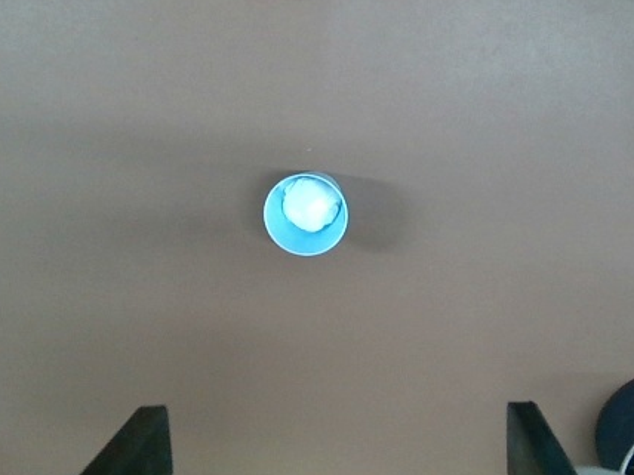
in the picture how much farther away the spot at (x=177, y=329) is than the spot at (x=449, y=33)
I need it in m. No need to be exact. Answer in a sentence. It's 0.13m deeper.
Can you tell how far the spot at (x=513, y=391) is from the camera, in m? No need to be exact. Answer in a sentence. It's about 0.63m away.
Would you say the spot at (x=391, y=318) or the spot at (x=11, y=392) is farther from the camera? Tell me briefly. The spot at (x=11, y=392), by depth.
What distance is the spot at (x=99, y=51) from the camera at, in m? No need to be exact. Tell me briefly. About 0.60m.
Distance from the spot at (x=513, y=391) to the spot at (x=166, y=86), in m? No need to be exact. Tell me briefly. Roughly 0.49m.
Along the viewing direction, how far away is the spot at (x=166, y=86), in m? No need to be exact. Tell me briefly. 0.60m, roughly.
